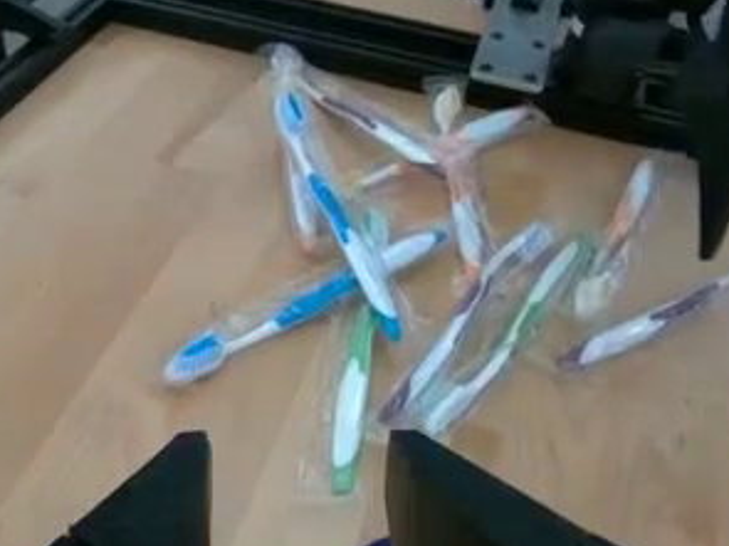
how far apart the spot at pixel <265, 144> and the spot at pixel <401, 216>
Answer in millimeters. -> 105
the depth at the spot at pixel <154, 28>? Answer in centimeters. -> 60.8
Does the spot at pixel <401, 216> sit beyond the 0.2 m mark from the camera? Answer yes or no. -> yes
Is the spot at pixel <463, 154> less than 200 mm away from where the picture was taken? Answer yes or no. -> no
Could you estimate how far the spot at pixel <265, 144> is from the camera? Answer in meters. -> 0.517
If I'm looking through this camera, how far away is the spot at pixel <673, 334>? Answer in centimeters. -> 44.5
